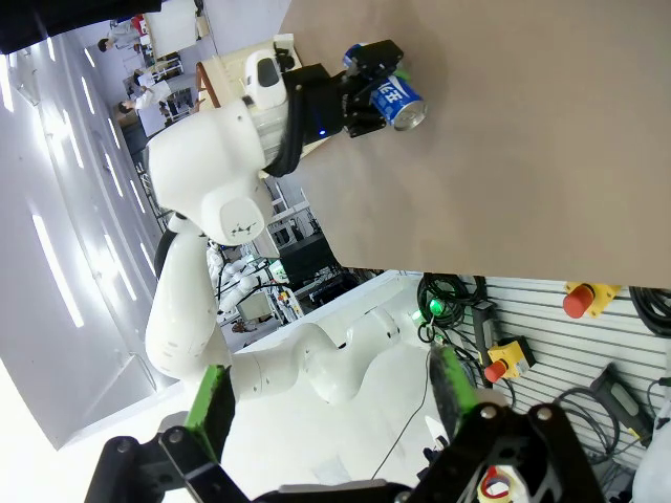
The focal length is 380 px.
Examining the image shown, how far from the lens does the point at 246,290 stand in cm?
360.7

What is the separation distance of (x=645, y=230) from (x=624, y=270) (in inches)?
2.19

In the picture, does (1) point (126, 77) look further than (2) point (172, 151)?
Yes

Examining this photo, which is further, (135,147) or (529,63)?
(135,147)

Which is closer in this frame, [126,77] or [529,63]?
[529,63]

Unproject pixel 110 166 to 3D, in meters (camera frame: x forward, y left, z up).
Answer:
(5.229, 3.680, 1.520)

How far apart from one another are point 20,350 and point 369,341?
91.62 inches

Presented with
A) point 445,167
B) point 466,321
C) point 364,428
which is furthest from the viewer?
point 364,428

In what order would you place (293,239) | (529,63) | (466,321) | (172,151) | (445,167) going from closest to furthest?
(529,63), (172,151), (445,167), (466,321), (293,239)

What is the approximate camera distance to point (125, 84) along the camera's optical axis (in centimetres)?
533.2

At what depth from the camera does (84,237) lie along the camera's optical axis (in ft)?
12.39

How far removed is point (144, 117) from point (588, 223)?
6.48 m

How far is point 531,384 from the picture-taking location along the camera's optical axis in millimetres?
750

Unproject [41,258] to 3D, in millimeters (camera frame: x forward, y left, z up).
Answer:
(2631, 2628, 21)

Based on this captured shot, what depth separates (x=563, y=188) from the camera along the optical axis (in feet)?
1.13

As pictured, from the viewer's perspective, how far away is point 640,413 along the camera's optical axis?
0.45 m

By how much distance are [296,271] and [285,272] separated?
95 mm

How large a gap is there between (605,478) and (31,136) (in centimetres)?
514.6

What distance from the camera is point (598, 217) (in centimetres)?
31.8

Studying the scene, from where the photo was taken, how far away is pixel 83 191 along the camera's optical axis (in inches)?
164.69

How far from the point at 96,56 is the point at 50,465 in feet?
21.87

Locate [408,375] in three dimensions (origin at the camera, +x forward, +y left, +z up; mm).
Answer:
(1896, -356, -597)

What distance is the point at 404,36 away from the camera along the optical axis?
0.44 m
